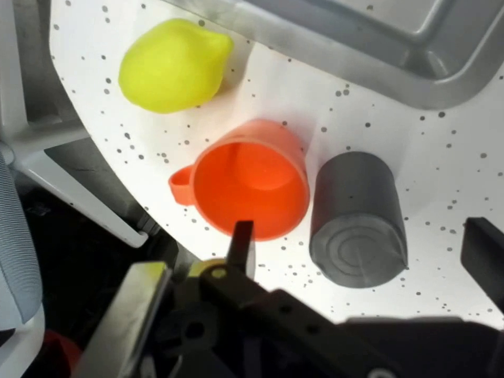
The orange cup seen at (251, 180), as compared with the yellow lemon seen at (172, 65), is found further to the right in the image.
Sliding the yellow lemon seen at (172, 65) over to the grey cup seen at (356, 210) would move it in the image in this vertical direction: down.
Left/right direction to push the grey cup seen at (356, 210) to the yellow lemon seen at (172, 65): left.
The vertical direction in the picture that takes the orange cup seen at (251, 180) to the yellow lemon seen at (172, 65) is up.
